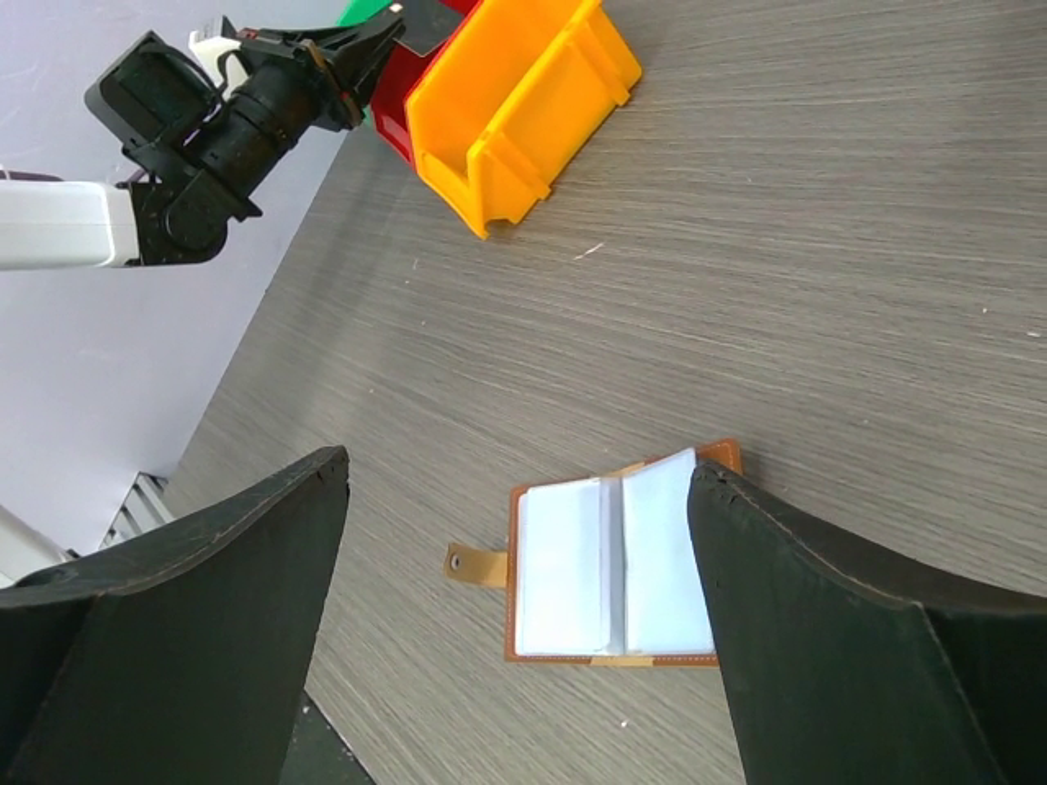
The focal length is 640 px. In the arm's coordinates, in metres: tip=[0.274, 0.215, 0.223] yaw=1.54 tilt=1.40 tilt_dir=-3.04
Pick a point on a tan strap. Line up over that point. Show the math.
Tan strap: at (481, 568)
Where the gripper would land: (782, 597)
Error right in the picture ≈ -0.173 m
Error up in the picture ≈ 0.033 m
Picture right, in the arm's axes = (cos(yaw), sin(yaw)) = (cos(1.54), sin(1.54)) = (0.031, 1.000)
Picture up, in the arm's axes = (-sin(yaw), cos(yaw)) = (-1.000, 0.031)
Move = error right * picture right + error up * picture up = -0.173 * (0.031, 1.000) + 0.033 * (-1.000, 0.031) = (-0.038, -0.172) m
Target = tip + move = (0.274, 0.215) + (-0.038, -0.172) = (0.236, 0.043) m
Length of the move = sqrt((-0.038)^2 + (-0.172)^2) = 0.176 m
Lined up before the move (within 0.02 m)? 0.176 >= 0.02, so no
